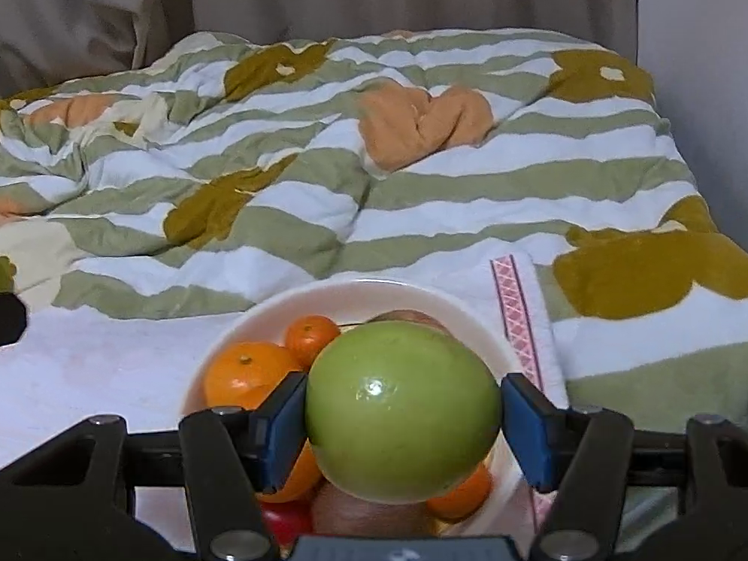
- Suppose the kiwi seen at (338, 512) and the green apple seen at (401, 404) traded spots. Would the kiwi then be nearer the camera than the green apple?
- yes
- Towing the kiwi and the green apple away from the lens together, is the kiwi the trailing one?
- no
